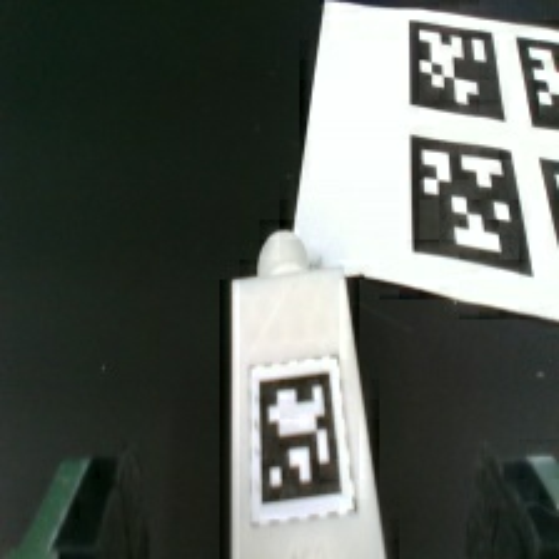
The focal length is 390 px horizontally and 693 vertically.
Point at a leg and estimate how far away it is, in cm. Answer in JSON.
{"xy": [295, 338], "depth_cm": 11.2}
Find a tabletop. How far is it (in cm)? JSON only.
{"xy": [126, 225], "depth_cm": 18.1}
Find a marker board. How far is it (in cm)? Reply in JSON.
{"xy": [375, 150], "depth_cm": 19.6}
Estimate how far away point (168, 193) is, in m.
0.189
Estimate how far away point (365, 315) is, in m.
0.158
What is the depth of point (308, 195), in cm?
18.5
